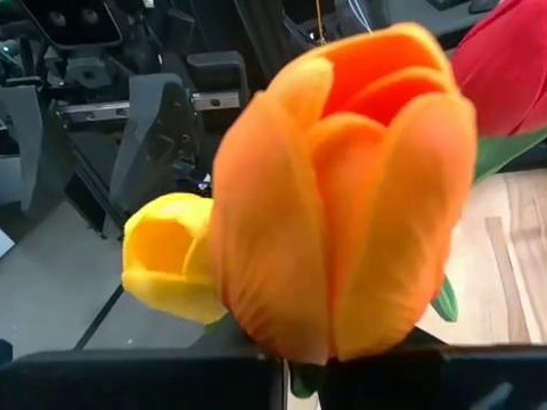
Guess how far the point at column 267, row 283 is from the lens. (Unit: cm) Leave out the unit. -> 6.4
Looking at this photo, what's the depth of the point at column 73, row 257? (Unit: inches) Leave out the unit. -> 104.1
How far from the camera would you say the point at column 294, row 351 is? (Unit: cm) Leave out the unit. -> 6.6
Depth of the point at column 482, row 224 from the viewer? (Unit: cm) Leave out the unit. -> 43.7
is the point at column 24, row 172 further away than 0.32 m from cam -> No.
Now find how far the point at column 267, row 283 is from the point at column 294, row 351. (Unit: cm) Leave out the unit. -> 1.4
